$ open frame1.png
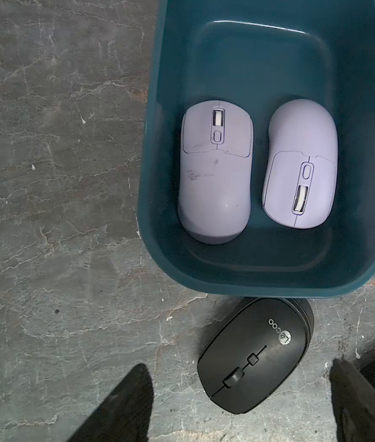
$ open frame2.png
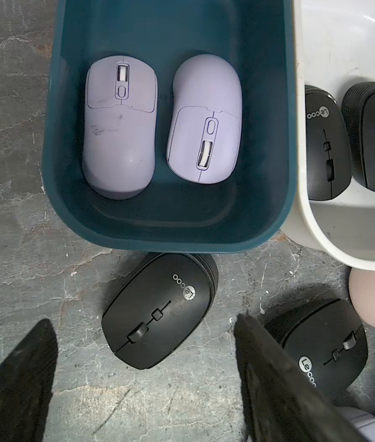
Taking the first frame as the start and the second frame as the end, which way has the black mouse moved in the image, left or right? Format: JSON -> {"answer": "left"}
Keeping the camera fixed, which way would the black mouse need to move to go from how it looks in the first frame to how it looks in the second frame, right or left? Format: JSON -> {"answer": "left"}
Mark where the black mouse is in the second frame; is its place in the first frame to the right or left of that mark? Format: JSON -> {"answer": "right"}
